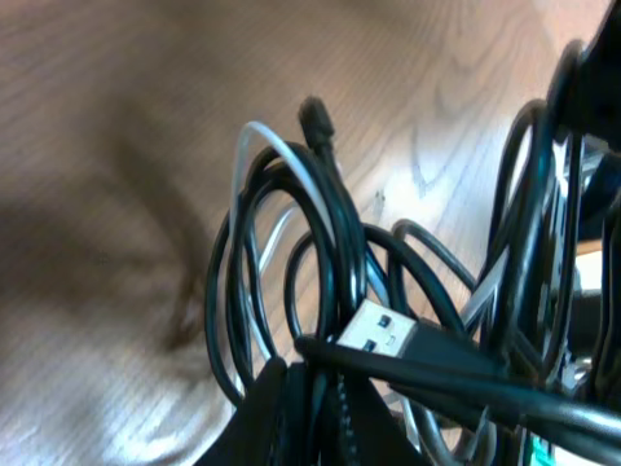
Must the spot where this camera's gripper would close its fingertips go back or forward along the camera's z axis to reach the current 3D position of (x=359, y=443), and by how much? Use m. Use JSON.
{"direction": "back", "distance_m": 0.035}

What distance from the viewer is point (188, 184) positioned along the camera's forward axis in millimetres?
193

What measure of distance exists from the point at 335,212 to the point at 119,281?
0.104 metres

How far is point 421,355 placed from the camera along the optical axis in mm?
89

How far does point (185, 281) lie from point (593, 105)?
0.157 m

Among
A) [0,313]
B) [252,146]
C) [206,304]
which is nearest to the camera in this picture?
[0,313]

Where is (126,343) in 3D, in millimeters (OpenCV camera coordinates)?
(-71, 42, 161)

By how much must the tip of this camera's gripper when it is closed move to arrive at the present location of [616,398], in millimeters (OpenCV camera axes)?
(57, -3, -19)

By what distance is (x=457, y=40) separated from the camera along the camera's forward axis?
1.469ft

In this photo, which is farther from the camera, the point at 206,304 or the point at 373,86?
the point at 373,86

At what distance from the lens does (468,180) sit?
0.392m

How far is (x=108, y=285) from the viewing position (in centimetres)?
16.1

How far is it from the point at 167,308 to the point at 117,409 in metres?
0.041

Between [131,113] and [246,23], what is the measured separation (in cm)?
9.9

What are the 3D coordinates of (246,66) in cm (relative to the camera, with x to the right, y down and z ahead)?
(-3.6, -9.3, 23.4)

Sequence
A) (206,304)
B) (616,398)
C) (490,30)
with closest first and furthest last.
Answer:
(616,398) < (206,304) < (490,30)

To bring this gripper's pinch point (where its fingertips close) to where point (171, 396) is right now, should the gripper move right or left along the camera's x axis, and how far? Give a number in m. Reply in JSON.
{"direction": "left", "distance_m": 0.055}

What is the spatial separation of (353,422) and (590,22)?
864 mm

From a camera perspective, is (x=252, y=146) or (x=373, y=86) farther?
(x=373, y=86)

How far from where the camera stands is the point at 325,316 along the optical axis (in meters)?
0.100

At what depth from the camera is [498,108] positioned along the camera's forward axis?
0.490 meters

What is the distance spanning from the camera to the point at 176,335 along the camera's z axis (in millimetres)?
175

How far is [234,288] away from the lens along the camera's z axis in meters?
0.158

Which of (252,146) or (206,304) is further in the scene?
(252,146)

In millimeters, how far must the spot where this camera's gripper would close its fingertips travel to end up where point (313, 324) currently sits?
132

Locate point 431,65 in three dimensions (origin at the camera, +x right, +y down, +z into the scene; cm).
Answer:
(11.4, -15.7, 39.3)

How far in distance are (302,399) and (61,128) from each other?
0.475 feet
